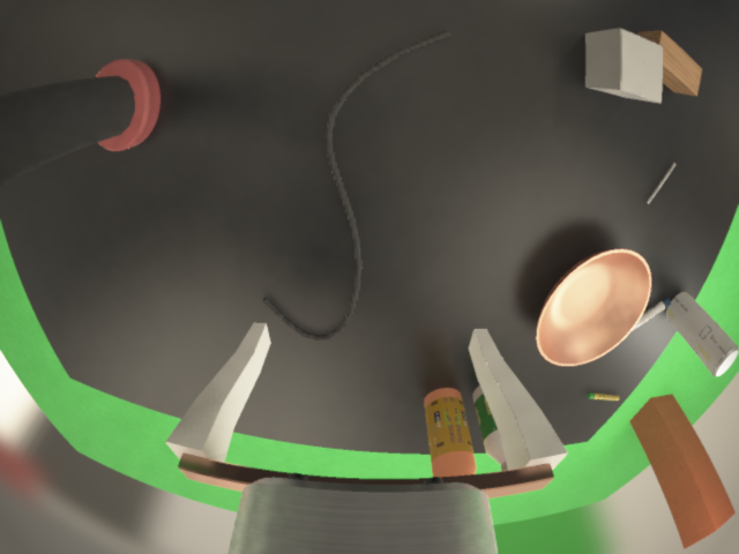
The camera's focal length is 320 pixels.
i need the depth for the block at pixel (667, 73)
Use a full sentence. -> From the viewpoint of this photo, the block at pixel (667, 73) is 0.160 m away.
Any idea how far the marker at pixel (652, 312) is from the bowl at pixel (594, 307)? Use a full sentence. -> In the real scene, the marker at pixel (652, 312) and the bowl at pixel (594, 307) are separated by 0.121 m, point to point.
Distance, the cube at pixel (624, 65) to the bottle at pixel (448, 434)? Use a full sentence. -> The direct distance between the cube at pixel (624, 65) and the bottle at pixel (448, 434) works out to 0.408 m.
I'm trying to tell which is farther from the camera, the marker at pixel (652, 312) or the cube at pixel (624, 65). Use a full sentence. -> Checking the marker at pixel (652, 312) against the cube at pixel (624, 65), the farther from the camera turns out to be the marker.
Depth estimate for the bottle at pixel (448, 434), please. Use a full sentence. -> The camera is separated from the bottle at pixel (448, 434) by 0.341 m.
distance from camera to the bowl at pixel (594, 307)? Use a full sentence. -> The bowl at pixel (594, 307) appears at a camera distance of 0.327 m.
